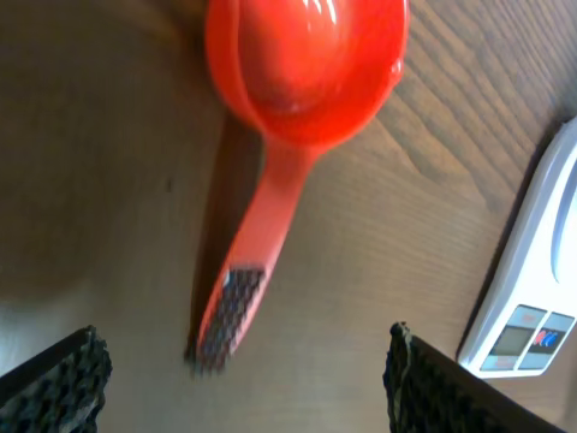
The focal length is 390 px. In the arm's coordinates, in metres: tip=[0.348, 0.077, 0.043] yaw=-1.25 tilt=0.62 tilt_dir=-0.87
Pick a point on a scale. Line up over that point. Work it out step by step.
Scale: pixel (545, 283)
Going straight down, the gripper lands at: (167, 284)
Gap right in the picture ≈ 0.264 m
Gap up in the picture ≈ -0.051 m
Picture right, in the arm's axes = (cos(yaw), sin(yaw)) = (cos(-1.25), sin(-1.25)) = (0.315, -0.949)
Picture up, in the arm's axes = (-sin(yaw), cos(yaw)) = (0.949, 0.315)
Move = gap right × picture right + gap up × picture up = 0.264 × (0.315, -0.949) + (-0.051) × (0.949, 0.315) = (0.035, -0.267) m
Target = tip + move = (0.348, 0.077) + (0.035, -0.267) = (0.383, -0.190) m
Distance to move = √(0.035² + (-0.267)²) = 0.269 m
Lined up before the move (within 0.02 m)? 0.269 ≥ 0.02, so no
